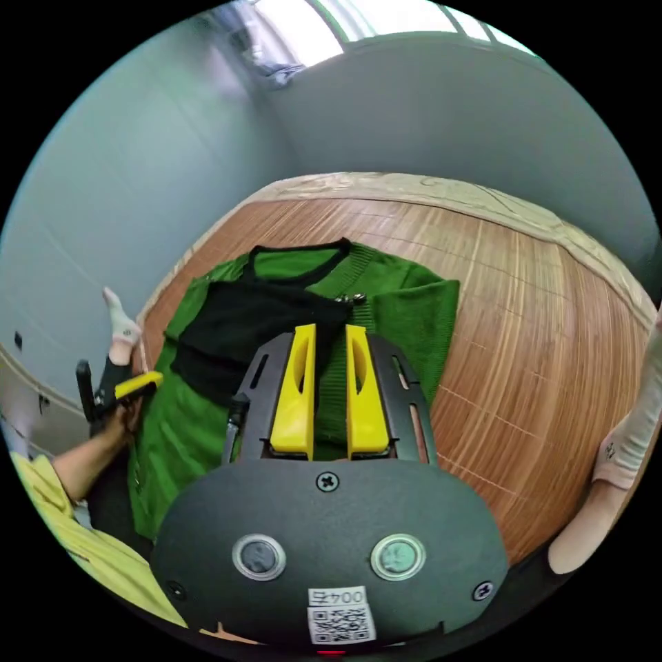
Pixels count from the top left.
### Which one is more in the foreground, the point at 500,307 or the point at 463,452?
It's the point at 463,452.

### Which one is more in the foreground, the point at 504,352 or the point at 263,209?
It's the point at 504,352.

### Which one is more in the foreground, the point at 284,304 or the point at 494,309?
It's the point at 494,309.

